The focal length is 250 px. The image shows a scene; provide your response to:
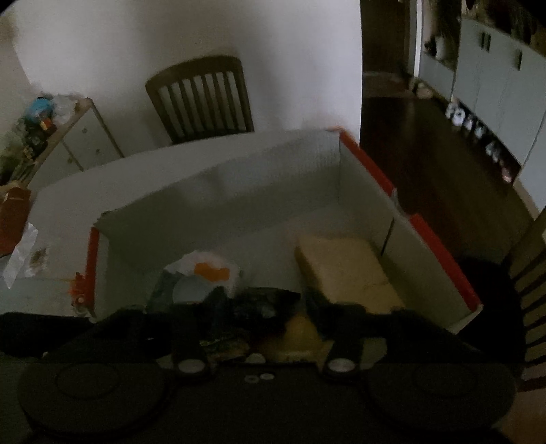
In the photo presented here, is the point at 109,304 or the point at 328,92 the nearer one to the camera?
the point at 109,304

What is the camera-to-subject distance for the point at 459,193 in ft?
3.912

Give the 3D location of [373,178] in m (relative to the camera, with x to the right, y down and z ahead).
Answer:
(0.089, -0.047, 0.199)

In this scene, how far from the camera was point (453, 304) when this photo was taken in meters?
0.136

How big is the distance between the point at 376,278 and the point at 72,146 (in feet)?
3.933

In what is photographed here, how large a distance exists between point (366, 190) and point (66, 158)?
3.684 ft

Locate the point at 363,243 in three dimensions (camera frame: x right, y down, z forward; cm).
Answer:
(9.6, 0.9, 24.4)

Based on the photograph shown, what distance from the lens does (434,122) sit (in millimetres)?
1612

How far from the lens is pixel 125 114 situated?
1016mm

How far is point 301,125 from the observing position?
45.18 inches

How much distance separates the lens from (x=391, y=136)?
1562 millimetres

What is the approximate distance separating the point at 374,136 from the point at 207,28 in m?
1.307

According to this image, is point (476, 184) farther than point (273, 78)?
Yes

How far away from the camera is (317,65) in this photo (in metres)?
0.888

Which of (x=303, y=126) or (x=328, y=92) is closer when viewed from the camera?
(x=328, y=92)

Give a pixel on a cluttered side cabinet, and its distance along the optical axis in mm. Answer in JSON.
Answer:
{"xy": [68, 137], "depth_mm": 780}

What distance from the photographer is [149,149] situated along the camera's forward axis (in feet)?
3.965

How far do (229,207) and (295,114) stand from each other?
100.1 cm
